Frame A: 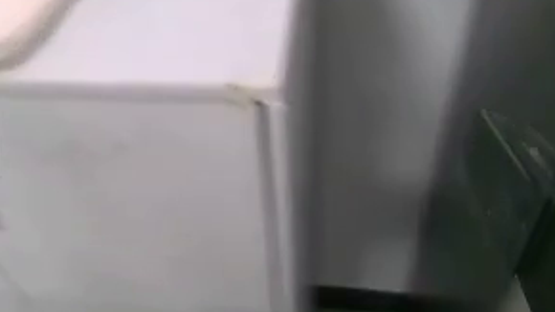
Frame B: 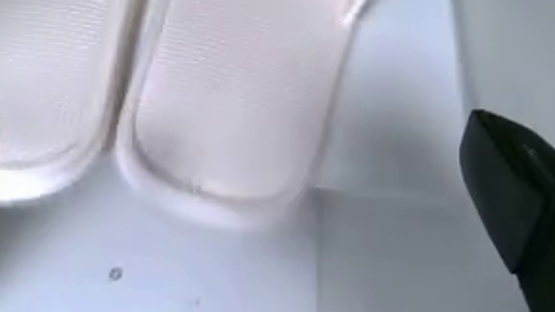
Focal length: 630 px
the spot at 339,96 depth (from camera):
21.5 centimetres
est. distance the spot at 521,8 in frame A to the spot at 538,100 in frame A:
7.5 centimetres
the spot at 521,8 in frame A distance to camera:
43.3 centimetres
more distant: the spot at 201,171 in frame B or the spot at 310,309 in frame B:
The spot at 310,309 in frame B
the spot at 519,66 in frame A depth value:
43.4 centimetres
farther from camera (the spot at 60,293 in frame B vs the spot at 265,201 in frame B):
The spot at 60,293 in frame B
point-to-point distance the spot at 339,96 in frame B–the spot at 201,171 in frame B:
6.0 centimetres
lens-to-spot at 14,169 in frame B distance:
17.1 centimetres
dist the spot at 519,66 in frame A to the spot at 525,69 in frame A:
1.5 centimetres
